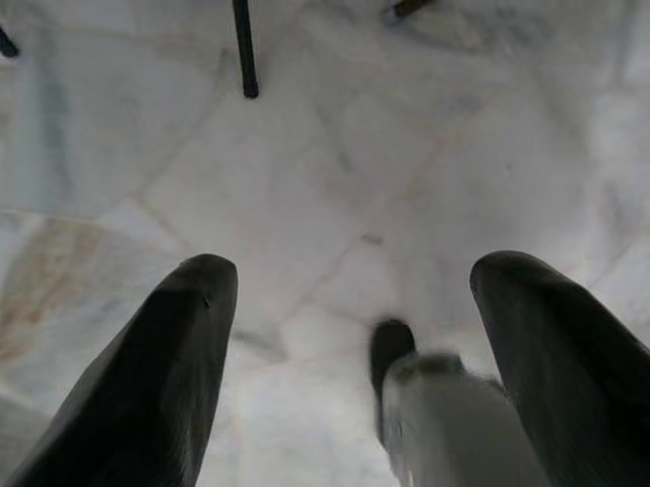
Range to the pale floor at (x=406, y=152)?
63.1 centimeters

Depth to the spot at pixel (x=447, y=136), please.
63.0 centimeters

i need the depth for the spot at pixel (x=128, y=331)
6.5 centimeters

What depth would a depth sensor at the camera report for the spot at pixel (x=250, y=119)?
64.1 centimeters

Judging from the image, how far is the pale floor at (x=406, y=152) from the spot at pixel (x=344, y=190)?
11.0 centimeters

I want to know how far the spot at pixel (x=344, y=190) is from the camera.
63.3 centimeters

